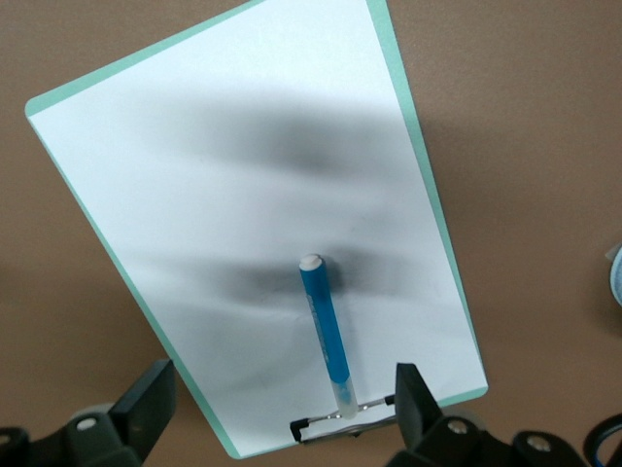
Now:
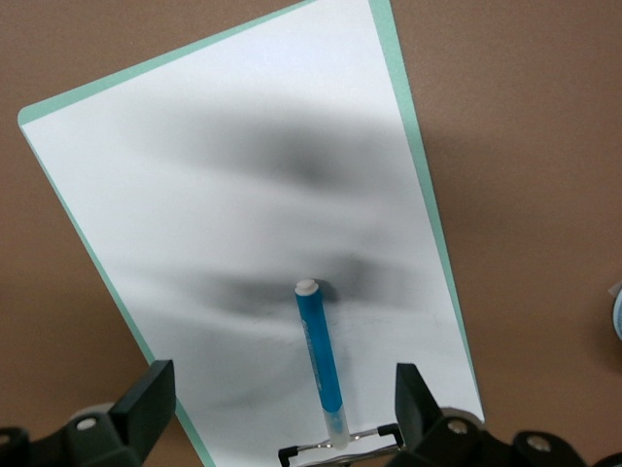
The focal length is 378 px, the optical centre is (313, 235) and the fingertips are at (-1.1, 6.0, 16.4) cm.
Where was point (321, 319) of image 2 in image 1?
[326, 293]
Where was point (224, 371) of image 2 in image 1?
[236, 352]
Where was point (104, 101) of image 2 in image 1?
[107, 90]
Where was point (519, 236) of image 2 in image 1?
[518, 214]
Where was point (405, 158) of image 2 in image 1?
[405, 146]
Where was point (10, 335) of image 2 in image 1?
[28, 323]
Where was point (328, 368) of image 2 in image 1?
[335, 341]
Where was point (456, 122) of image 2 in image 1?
[455, 112]
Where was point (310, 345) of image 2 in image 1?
[316, 319]
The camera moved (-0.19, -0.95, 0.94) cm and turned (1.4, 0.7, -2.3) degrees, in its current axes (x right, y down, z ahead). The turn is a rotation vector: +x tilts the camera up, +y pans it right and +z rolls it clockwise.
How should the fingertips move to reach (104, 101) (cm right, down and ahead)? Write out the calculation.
Same point in image 1: (107, 90)
Lens distortion: small
With the camera's turn undone = (107, 90) rotated by (-1.4, -0.7, 2.3) degrees = (109, 91)
Parallax in y = 91 - 101 = -10 px
Pixels from centre = 91 - 235 = -144 px
Depth = (focal length * move down - pixels from centre * move ahead) / parallax = (378 * (-0.95) - (-144) * 0.94) / (-10) = (-359.1 - (-135.36)) / (-10) = -223.74 / (-10) = 22.4 cm
Right of the camera = (x - centre x) * depth / focal length = (104 - 313) * 22.4 / 378 = -12.4 cm
Down from the camera = (y - centre y) * depth / focal length = (101 - 235) * 22.4 / 378 = -7.9 cm
From the fingertips = (right, down, depth) - fingertips = (-12.4, -7.9, 22.4) - (-1.1, 6.0, 16.4) = (-11.3, -13.9, 6.0) cm
Between the fingers? no
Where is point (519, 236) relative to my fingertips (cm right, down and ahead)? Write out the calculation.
Same point in image 1: (518, 214)
Lens distortion: small
With the camera's turn undone = (518, 214) rotated by (-1.4, -0.7, 2.3) degrees = (512, 231)
Parallax in x = 512 - 519 = -7 px, too small to triangulate
Depth by eye: about 23.6 cm
Right of the camera = (x - centre x) * depth / focal length = (519 - 313) * 23.6 / 378 = 12.9 cm
Down from the camera = (y - centre y) * depth / focal length = (236 - 235) * 23.6 / 378 = 0.1 cm
From the fingertips = (right, down, depth) - fingertips = (12.9, 0.1, 23.6) - (-1.1, 6.0, 16.4) = (14.0, -5.9, 7.2) cm
Between the fingers? no
